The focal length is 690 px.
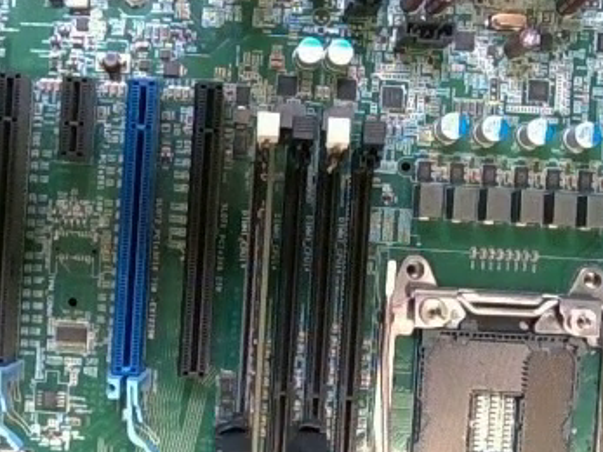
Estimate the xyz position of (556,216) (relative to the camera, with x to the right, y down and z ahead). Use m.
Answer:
(0.078, -0.003, 0.221)

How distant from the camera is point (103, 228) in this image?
21.1 centimetres

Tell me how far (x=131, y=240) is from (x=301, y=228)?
0.053 meters

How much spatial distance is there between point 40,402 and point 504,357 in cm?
14.7

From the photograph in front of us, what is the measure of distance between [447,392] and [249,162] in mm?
95

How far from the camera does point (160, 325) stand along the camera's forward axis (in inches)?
8.30

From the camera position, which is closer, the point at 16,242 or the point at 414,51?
the point at 16,242

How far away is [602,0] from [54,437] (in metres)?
0.222

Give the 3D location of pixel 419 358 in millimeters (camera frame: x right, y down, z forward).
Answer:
(36, 42, 218)

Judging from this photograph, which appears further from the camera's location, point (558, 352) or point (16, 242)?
point (558, 352)

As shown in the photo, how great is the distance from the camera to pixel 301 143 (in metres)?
0.204

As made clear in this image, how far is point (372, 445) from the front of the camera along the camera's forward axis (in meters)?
0.216

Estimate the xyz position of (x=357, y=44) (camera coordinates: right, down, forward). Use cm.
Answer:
(1.7, -5.7, 22.2)

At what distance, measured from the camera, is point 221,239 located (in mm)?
214

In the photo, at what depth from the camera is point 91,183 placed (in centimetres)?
21.1

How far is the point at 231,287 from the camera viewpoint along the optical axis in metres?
0.214

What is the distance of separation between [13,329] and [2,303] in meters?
0.010

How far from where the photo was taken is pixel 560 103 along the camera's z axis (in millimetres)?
228

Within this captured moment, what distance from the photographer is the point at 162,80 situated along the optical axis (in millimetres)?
215

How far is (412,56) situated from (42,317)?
143 millimetres
